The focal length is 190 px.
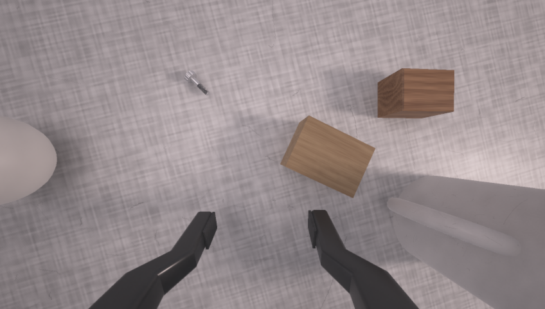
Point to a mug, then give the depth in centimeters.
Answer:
(470, 261), 10.9 centimeters

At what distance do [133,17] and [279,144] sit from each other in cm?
15.2

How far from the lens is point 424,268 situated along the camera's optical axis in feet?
0.571

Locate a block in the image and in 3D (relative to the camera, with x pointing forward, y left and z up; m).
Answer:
(328, 156), at (0.135, -0.039, -0.001)

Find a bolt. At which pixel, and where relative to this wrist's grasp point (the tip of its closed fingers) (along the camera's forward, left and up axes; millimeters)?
(193, 79), offset (31, 55, 97)

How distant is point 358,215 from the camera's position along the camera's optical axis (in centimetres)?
16.9

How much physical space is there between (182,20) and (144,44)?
0.115 feet

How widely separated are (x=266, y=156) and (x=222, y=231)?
0.071 m

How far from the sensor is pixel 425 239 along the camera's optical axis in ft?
0.453

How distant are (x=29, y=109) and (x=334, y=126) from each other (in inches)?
9.38

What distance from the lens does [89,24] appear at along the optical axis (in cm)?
15.0

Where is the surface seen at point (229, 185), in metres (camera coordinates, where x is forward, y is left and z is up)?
(0.160, 0.036, -0.025)

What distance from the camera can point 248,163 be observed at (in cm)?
16.1

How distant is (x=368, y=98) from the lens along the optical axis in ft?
0.553

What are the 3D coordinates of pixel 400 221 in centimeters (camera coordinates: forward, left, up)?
(16.2, -10.7, -5.5)

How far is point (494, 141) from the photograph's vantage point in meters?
0.178

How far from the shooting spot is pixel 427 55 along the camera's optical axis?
17.3 cm

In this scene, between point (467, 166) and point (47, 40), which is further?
point (467, 166)

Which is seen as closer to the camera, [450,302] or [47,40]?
[47,40]
